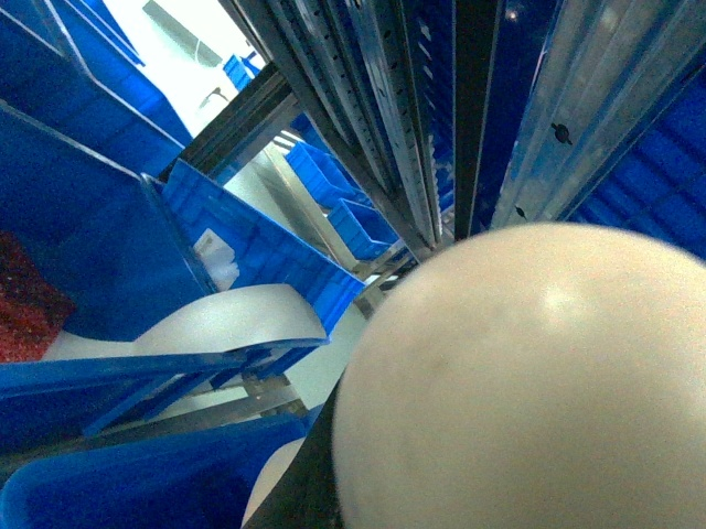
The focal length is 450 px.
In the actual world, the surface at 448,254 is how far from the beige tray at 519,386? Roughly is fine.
1 inch
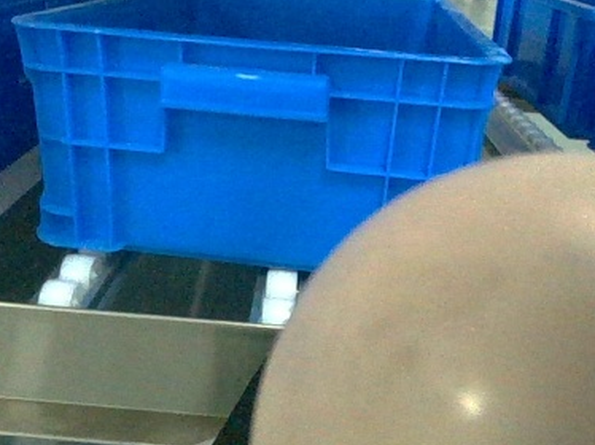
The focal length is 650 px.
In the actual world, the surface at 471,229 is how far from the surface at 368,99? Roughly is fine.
13 inches
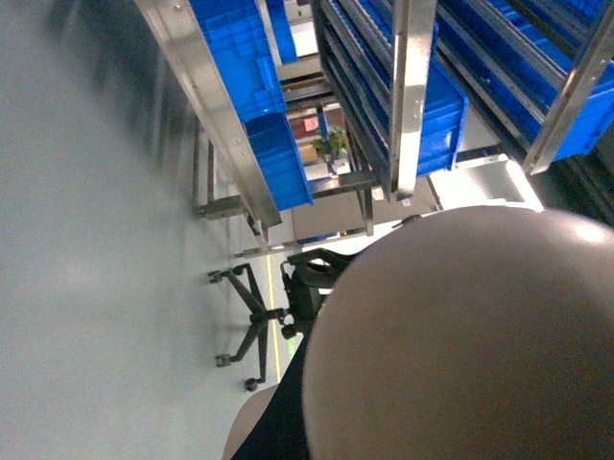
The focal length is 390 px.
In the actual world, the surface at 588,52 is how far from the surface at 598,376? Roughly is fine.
55 inches
